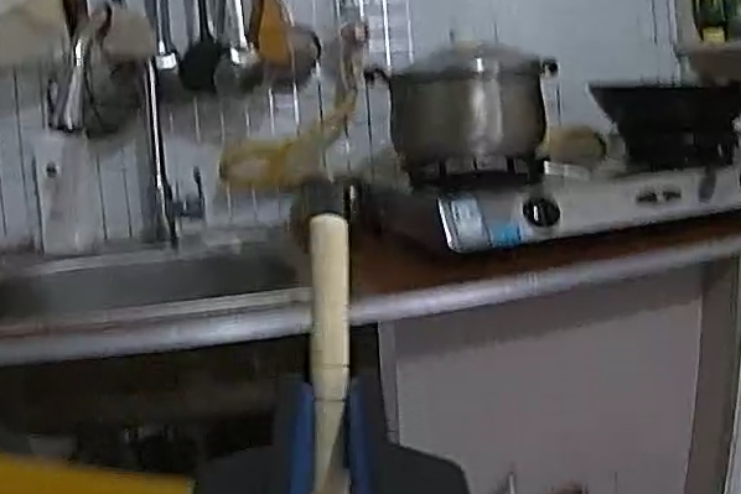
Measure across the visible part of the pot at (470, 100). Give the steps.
True size ~ 23.3 cm
Opposite edges: (390, 110), (543, 94)
Size in the image = sqrt((543 - 390)**2 + (110 - 94)**2) = 154 px
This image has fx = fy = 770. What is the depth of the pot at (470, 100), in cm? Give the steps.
Distance = focal length * true size / size in the image = 770 * 23.3 / 154 = 116.5 cm
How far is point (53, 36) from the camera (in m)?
1.189
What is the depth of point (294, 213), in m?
1.414
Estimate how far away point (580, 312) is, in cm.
102.5
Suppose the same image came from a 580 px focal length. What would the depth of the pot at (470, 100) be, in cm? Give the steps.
Distance = focal length * true size / size in the image = 580 * 23.3 / 154 = 87.8 cm
